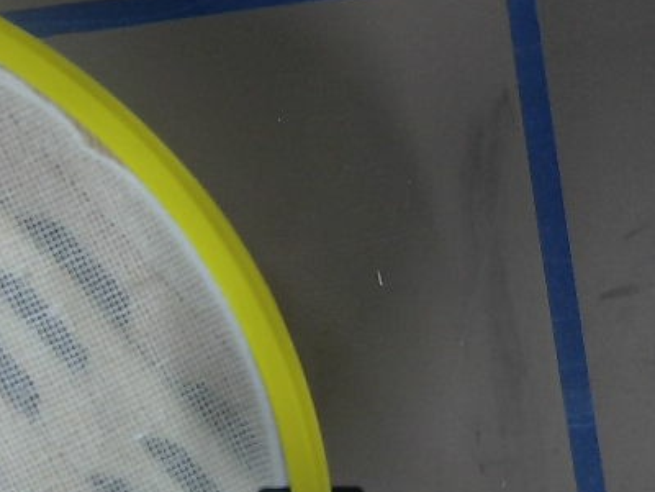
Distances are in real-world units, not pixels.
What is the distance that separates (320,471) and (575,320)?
0.514 ft

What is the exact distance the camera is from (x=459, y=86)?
0.860 feet

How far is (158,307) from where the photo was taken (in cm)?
17.4

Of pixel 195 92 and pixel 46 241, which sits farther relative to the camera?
pixel 195 92

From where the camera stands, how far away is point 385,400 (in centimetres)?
25.9

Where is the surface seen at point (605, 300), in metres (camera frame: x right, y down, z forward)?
(0.095, 0.019, 0.269)

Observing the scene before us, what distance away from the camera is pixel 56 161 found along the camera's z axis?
167 mm

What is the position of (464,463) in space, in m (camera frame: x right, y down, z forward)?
(0.046, 0.074, 0.263)

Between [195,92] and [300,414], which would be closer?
[300,414]

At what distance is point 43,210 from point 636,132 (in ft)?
0.659

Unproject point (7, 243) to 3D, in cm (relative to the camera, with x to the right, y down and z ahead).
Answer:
(-7.5, -0.1, 17.2)

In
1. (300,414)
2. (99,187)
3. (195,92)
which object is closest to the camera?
(300,414)

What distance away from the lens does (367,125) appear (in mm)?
258

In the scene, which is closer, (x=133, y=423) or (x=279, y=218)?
(x=133, y=423)

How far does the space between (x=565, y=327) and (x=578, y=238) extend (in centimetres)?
3.1

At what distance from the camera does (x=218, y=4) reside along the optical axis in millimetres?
251

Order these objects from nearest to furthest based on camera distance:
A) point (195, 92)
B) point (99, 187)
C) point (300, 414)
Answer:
1. point (300, 414)
2. point (99, 187)
3. point (195, 92)

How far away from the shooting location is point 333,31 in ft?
0.841

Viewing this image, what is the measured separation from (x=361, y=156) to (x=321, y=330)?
60 millimetres

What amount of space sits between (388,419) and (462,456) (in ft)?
0.094

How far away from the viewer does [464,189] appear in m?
0.262

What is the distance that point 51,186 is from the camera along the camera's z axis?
170 millimetres

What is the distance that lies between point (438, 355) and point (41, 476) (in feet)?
0.453
